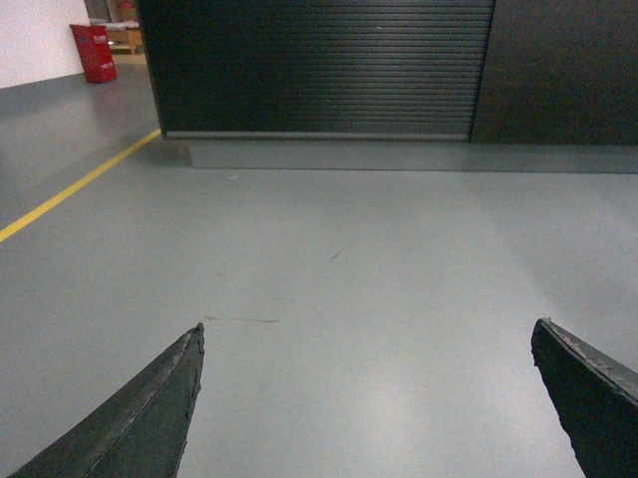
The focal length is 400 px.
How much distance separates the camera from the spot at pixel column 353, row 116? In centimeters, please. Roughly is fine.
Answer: 168 centimeters
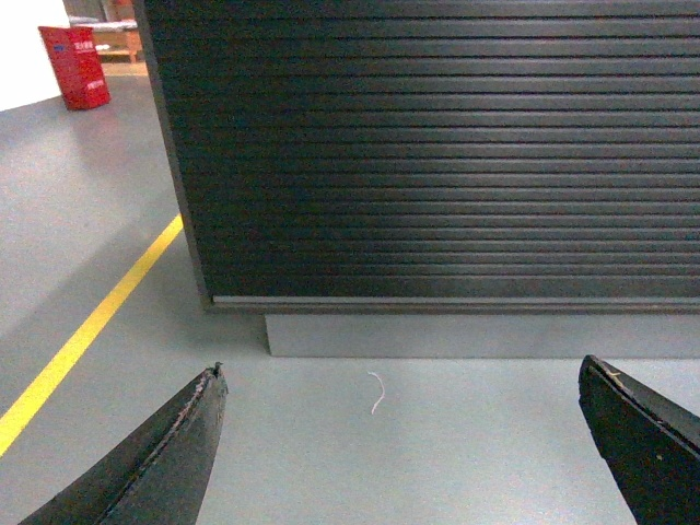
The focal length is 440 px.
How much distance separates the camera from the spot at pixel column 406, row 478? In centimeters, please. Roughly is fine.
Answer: 68 centimeters
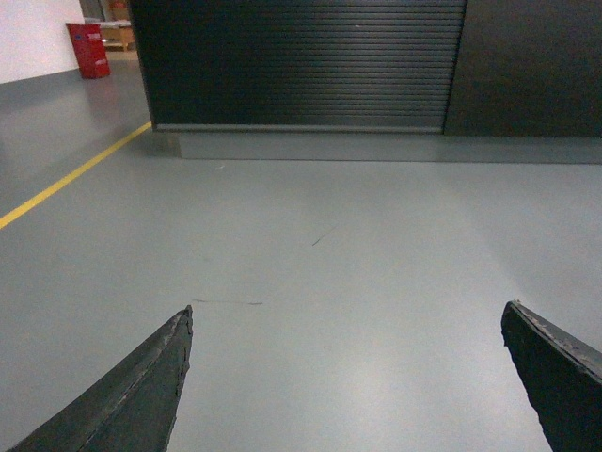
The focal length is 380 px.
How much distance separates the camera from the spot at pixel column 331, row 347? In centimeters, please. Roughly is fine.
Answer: 86 centimeters
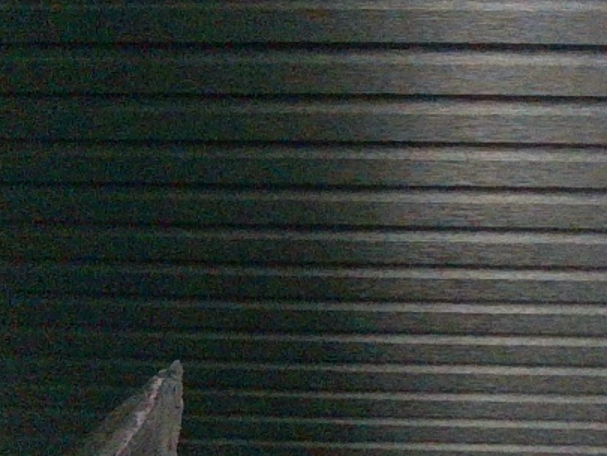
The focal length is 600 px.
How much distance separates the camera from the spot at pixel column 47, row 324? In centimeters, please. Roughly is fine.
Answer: 38 centimeters
